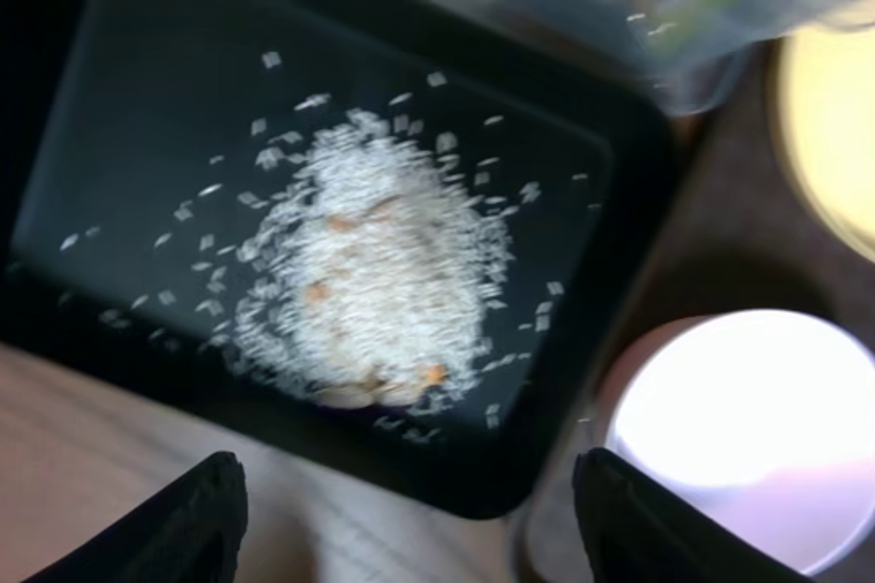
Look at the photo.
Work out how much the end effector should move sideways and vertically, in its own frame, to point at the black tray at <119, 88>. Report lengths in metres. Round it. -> The sideways and vertical offset from the gripper's axis to the black tray at <119, 88> is 0.13 metres left and 0.05 metres up.
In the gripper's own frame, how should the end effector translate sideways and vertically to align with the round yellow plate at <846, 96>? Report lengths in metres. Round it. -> The gripper should go 0.20 metres right and 0.05 metres up.
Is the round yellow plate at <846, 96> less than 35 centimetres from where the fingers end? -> yes
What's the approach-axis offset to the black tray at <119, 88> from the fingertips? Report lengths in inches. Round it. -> About 7 inches along the axis.
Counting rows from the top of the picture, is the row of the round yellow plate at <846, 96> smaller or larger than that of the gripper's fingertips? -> The row number is smaller for the round yellow plate at <846, 96>.
